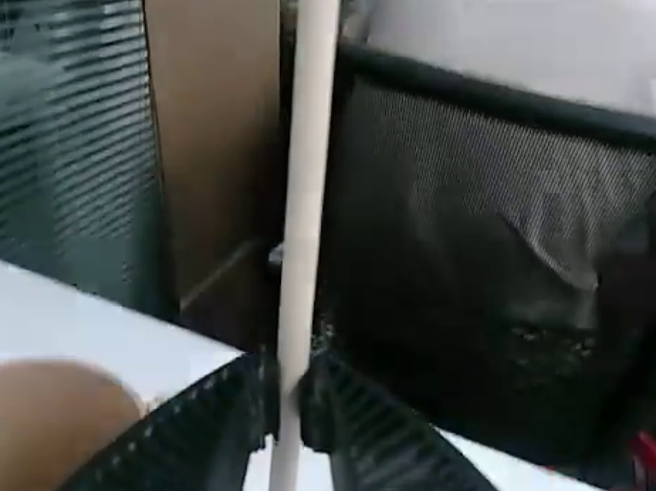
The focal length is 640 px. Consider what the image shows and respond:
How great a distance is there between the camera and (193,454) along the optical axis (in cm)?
9.7

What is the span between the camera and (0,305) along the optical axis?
512mm

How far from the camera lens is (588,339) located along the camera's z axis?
71.0 centimetres

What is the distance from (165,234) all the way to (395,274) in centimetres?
55.4

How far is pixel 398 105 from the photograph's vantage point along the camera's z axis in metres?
0.648

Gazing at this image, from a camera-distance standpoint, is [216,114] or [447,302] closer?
[447,302]

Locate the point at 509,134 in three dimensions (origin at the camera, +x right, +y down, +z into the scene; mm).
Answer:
(172, -106, 615)

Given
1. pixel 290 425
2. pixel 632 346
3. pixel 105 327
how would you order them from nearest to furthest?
pixel 290 425 → pixel 105 327 → pixel 632 346

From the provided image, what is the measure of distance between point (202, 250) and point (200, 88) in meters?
0.302

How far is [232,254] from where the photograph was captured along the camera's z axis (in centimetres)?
132.2

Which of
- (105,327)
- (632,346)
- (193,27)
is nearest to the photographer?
(105,327)

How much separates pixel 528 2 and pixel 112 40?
2.159 feet

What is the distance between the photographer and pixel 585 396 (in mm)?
741

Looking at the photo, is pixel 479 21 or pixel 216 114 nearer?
pixel 479 21

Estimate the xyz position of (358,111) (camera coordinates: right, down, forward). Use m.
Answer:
(0.032, -0.140, 0.674)

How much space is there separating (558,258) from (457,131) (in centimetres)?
17.2

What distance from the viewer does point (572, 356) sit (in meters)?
0.724

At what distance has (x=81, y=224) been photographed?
1.027 meters

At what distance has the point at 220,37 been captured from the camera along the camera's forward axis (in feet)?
3.755

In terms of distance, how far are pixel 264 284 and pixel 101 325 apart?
2.996ft

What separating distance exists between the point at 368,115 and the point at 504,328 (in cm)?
28.6

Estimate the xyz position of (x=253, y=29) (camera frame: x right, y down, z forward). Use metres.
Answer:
(-0.141, -0.410, 1.225)

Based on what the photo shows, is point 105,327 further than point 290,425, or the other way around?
point 105,327
